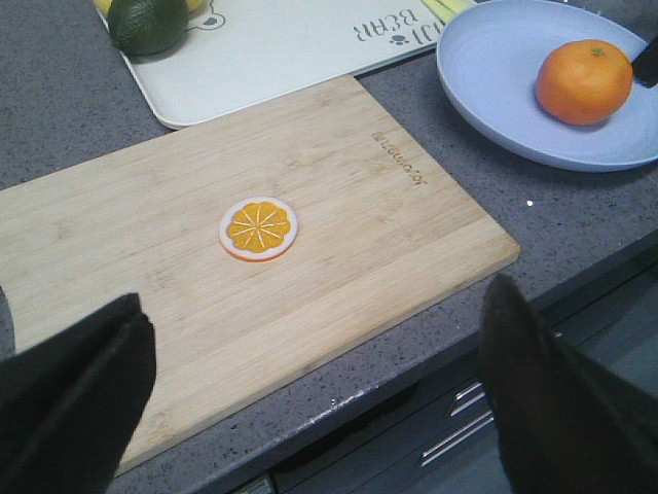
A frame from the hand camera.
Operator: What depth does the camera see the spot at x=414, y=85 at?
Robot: I'd say 50 cm.
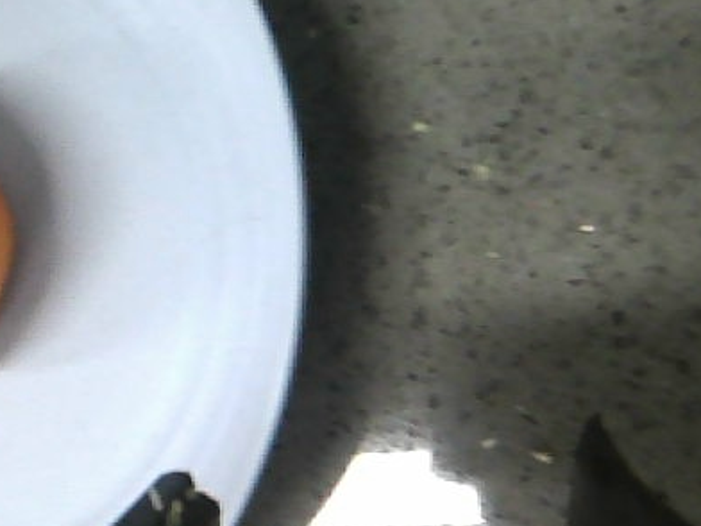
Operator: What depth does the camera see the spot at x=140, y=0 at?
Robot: I'd say 21 cm.
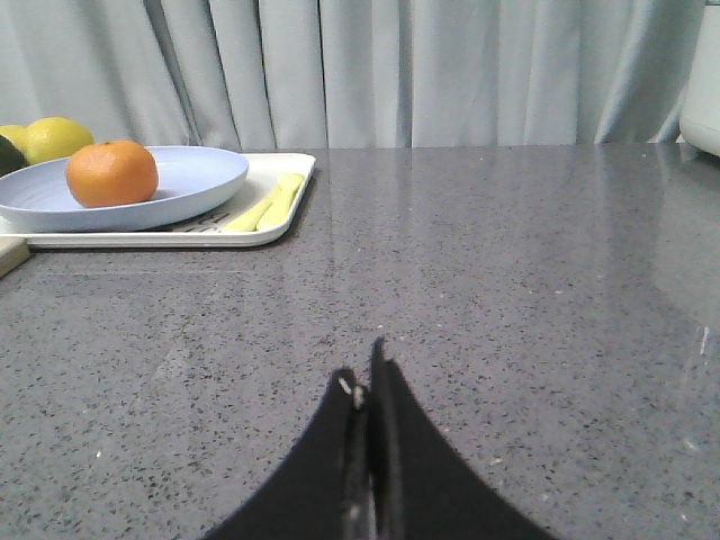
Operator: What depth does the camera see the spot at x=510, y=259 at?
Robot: I'd say 40 cm.
